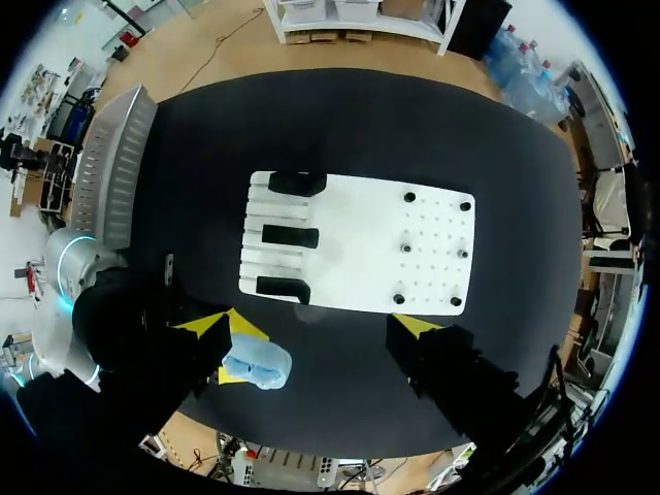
Which is farther away in this picture, the case at (x=256, y=362) or point (x=262, y=101)?
(a) point (x=262, y=101)
(b) the case at (x=256, y=362)

(a) point (x=262, y=101)

What is the distance between the camera and point (x=230, y=408)?
(a) 45.4 centimetres
(b) 74.5 centimetres
(c) 27.7 centimetres
(d) 122.2 centimetres

(c) 27.7 centimetres

Give me the range from the camera to point (x=386, y=292).
(a) 7.1 centimetres
(b) 45.1 centimetres
(c) 24.3 centimetres
(d) 13.1 centimetres

(c) 24.3 centimetres

the depth at point (x=480, y=323)?
(a) 22.7 centimetres
(b) 49.3 centimetres

(a) 22.7 centimetres

Tell me the distance from the viewpoint to point (x=360, y=253).
(a) 11.8 centimetres
(b) 5.7 centimetres
(c) 51.9 centimetres
(d) 24.8 centimetres

(d) 24.8 centimetres

